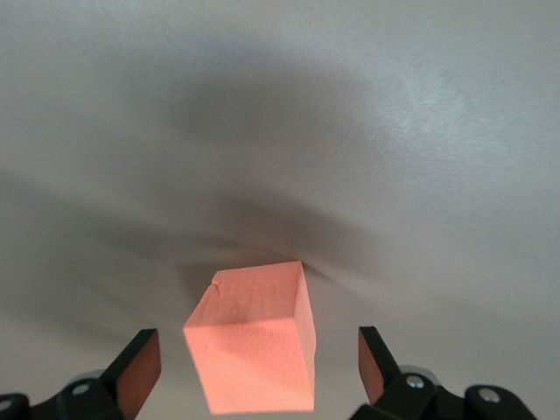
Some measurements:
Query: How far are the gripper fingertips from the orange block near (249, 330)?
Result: Something like 9 mm.
